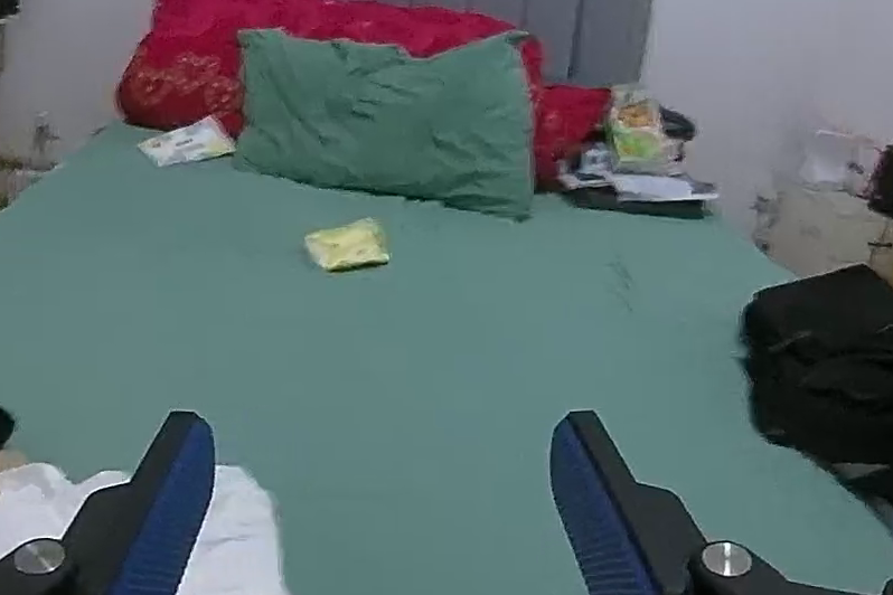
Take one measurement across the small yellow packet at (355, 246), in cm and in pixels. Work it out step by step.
True span ≈ 11.9 cm
Opposite edges: (309, 258), (385, 239)
Span in pixels = √((385 - 309)² + (258 - 239)²) = 78 px
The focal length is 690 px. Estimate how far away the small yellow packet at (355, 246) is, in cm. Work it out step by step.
Depth = focal length × true span / span in pixels = 690 × 11.9 / 78 = 105.3 cm
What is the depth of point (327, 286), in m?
0.950
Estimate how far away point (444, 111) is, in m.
1.335
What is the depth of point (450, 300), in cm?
96.3
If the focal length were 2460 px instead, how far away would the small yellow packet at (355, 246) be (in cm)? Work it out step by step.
Depth = focal length × true span / span in pixels = 2460 × 11.9 / 78 = 375.3 cm
